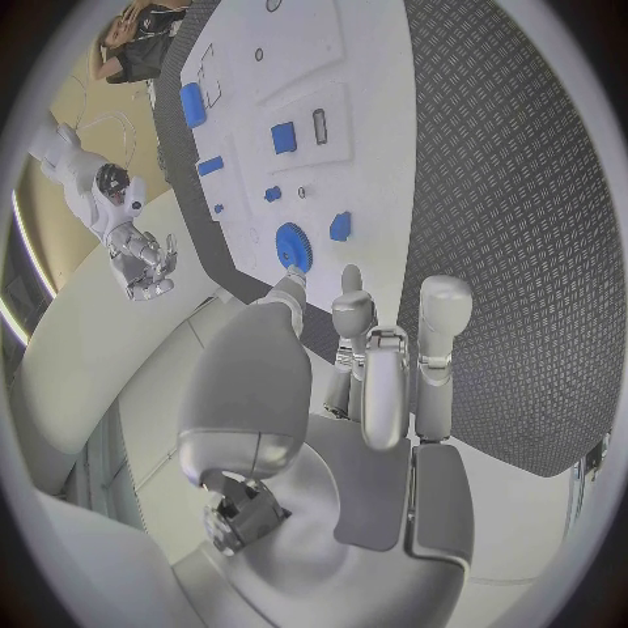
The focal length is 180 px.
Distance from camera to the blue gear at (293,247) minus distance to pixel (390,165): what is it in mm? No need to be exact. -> 98mm.
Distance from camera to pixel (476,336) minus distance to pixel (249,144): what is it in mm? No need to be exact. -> -41mm.
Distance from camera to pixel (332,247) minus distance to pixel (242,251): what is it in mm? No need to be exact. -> -148mm.
